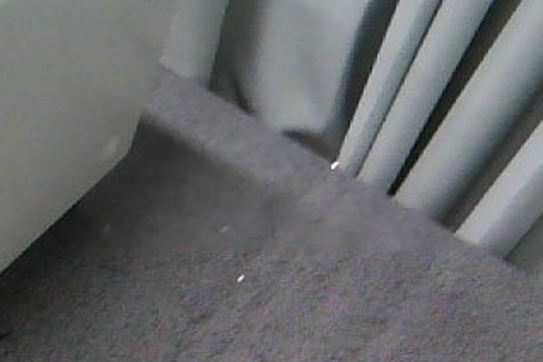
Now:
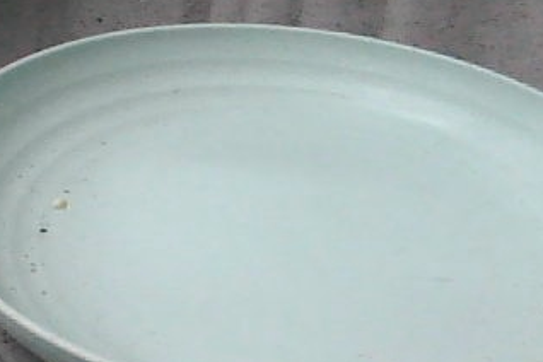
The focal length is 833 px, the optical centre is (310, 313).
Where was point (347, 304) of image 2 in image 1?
out of view
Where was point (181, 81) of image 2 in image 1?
out of view
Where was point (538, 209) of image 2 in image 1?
out of view
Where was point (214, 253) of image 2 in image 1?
out of view
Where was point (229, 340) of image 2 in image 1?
out of view
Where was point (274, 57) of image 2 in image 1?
out of view
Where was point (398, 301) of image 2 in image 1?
out of view
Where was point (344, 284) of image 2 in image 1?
out of view
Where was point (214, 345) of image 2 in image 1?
out of view
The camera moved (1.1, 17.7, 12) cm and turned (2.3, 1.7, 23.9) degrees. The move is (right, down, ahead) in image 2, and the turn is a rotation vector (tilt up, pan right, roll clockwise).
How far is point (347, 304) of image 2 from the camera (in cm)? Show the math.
Match in image 1: out of view, so can't triangulate
Depth: about 22.6 cm
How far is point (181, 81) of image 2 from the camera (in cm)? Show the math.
Match in image 1: out of view, so can't triangulate
Depth: about 30.4 cm
